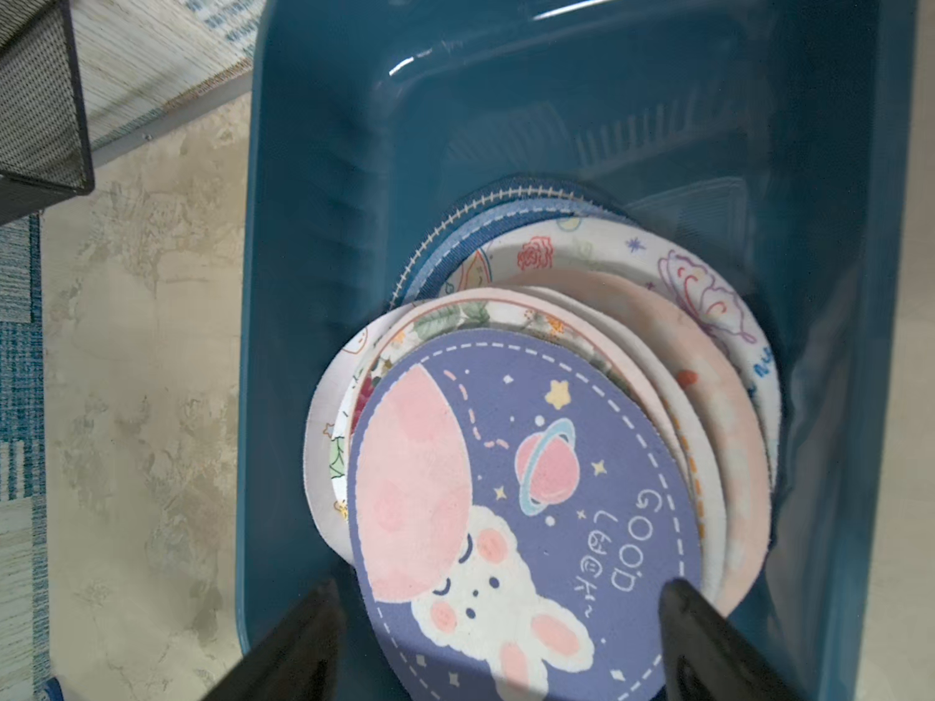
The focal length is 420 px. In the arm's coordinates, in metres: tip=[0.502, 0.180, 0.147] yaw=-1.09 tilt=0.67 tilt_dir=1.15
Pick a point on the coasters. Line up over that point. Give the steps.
Coasters: pixel (525, 506)
Spot straight below the gripper: (593, 516)
Gap right in the image ~ -0.029 m
Gap up in the image ~ 0.000 m
Image right, in the arm's axes = (cos(yaw), sin(yaw)) = (cos(-1.09), sin(-1.09)) = (0.462, -0.887)
Image up, in the arm's axes = (-sin(yaw), cos(yaw)) = (0.887, 0.462)
Move = gap right * image right + gap up * image up = -0.029 * (0.462, -0.887) + 0.000 * (0.887, 0.462) = (-0.013, 0.026) m
New position = tip + move = (0.502, 0.180) + (-0.013, 0.026) = (0.489, 0.206) m
Length of the move = sqrt((-0.013)**2 + 0.026**2) = 0.029 m
Lined up before moving (within 0.02 m)? 0.029 >= 0.02, so no
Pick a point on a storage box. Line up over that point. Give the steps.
Storage box: pixel (310, 194)
Spot straight below the gripper: (593, 516)
Gap right in the image ~ -0.154 m
Gap up in the image ~ 0.147 m
Image right, in the arm's axes = (cos(yaw), sin(yaw)) = (cos(-1.09), sin(-1.09)) = (0.462, -0.887)
Image up, in the arm's axes = (-sin(yaw), cos(yaw)) = (0.887, 0.462)
Move = gap right * image right + gap up * image up = -0.154 * (0.462, -0.887) + 0.147 * (0.887, 0.462) = (0.059, 0.205) m
New position = tip + move = (0.502, 0.180) + (0.059, 0.205) = (0.561, 0.385) m
Length of the move = sqrt(0.059**2 + 0.205**2) = 0.213 m
Lined up before moving (within 0.02 m)? 0.213 >= 0.02, so no
